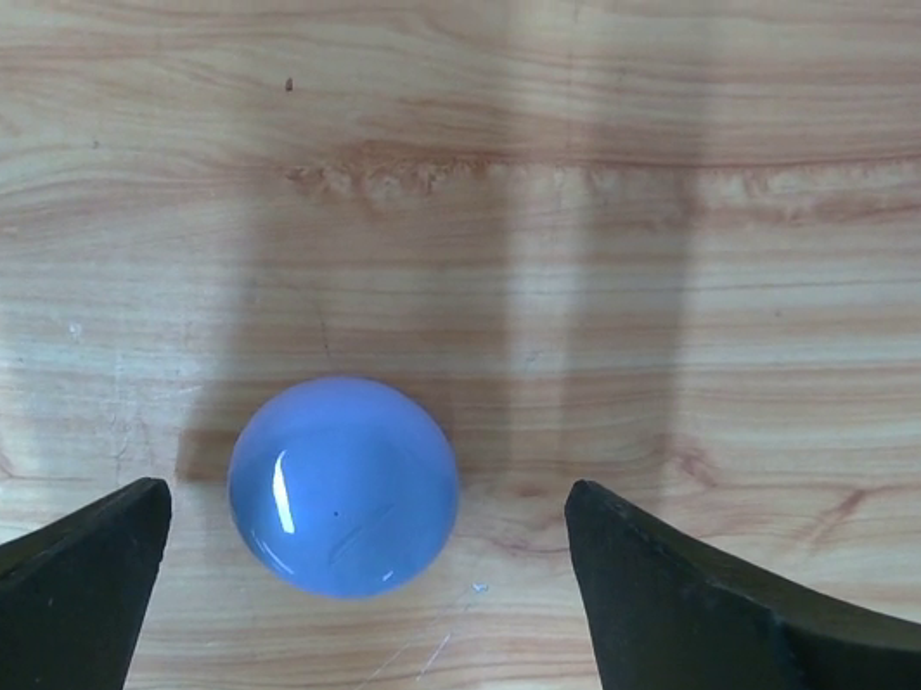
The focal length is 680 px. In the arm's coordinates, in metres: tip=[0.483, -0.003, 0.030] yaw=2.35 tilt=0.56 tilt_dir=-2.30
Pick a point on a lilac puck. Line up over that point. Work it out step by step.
Lilac puck: pixel (343, 467)
Where the gripper would land: (365, 499)
Offset right in the image ≈ -0.004 m
Offset up in the image ≈ 0.012 m
Image right, in the arm's axes = (cos(yaw), sin(yaw)) = (cos(2.35), sin(2.35)) = (-0.703, 0.711)
Image up, in the arm's axes = (-sin(yaw), cos(yaw)) = (-0.711, -0.703)
Move = offset right × image right + offset up × image up = -0.004 × (-0.703, 0.711) + 0.012 × (-0.711, -0.703) = (-0.006, -0.011) m
New position = tip + move = (0.483, -0.003) + (-0.006, -0.011) = (0.477, -0.014) m
Length of the move = √((-0.006)² + (-0.011)²) = 0.013 m
Already lined up (within 0.02 m)? 0.013 < 0.02, so yes
